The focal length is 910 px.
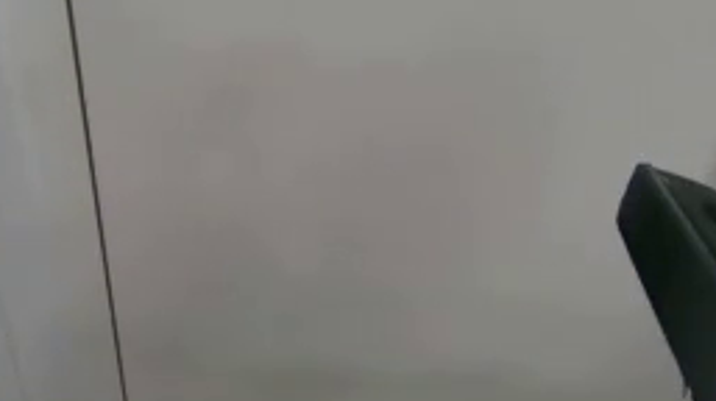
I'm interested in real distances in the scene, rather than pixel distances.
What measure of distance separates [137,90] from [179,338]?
19.3 centimetres

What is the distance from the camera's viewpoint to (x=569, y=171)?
20.07 inches

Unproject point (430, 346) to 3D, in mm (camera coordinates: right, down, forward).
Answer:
(46, 97, 607)

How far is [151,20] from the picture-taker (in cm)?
42.8

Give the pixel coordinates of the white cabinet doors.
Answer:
(455, 148)

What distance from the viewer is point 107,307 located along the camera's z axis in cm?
56.1

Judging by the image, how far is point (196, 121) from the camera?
1.535 ft

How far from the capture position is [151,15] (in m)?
0.426

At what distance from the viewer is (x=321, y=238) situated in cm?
53.1

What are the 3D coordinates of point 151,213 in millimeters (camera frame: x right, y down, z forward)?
(-118, 7, 509)

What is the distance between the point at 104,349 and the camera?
0.587 m

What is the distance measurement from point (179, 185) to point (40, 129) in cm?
8.1

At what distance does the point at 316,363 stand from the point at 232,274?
103 mm

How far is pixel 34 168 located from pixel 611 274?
0.345m

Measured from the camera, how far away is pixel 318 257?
541 millimetres
